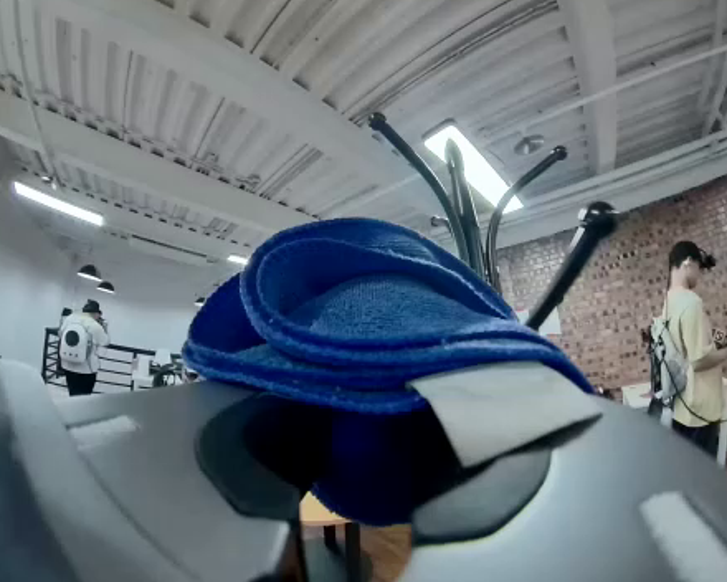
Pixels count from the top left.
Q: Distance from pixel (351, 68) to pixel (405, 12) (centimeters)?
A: It's about 44.7 cm.
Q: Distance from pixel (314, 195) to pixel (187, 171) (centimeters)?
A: It's about 131.3 cm.
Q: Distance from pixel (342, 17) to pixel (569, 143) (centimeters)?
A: It's about 197.4 cm.
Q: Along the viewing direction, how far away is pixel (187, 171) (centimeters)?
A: 195.4 cm from the camera.
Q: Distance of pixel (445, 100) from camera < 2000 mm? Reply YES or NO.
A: YES
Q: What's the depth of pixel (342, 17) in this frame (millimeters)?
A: Its depth is about 754 mm.
